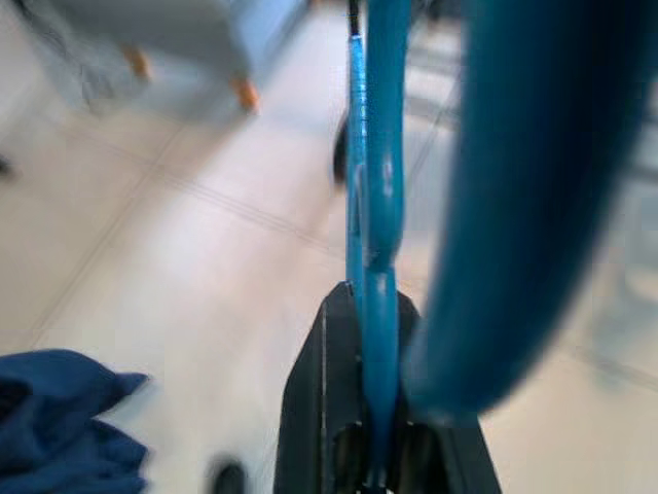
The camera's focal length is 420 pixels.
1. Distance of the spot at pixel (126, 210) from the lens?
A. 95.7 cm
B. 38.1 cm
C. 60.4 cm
A
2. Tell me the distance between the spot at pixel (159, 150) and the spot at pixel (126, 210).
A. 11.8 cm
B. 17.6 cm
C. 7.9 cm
B
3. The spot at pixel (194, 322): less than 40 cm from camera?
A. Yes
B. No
B
